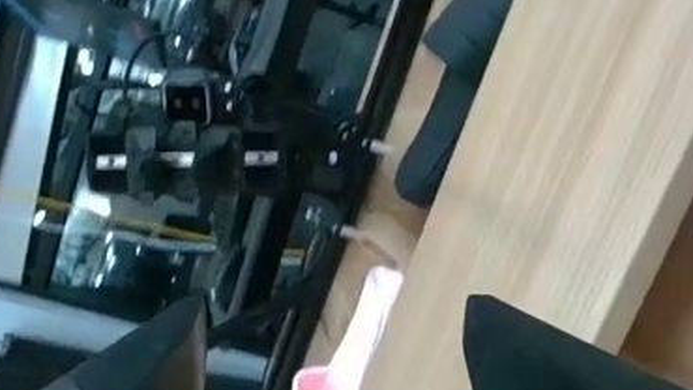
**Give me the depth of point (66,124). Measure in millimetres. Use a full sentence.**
Point (66,124) is at a depth of 3588 millimetres.

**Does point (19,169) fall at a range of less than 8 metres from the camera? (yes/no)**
yes

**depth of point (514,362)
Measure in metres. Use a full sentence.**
The camera is separated from point (514,362) by 0.088 metres.

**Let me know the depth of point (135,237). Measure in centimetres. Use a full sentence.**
Relative to the camera, point (135,237) sits at a depth of 385.1 centimetres.

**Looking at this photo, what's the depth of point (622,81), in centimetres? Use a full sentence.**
Point (622,81) lies at roughly 28.6 centimetres from the camera.

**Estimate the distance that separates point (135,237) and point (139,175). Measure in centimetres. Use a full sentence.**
The segment joining point (135,237) and point (139,175) has a length of 352.9 centimetres.

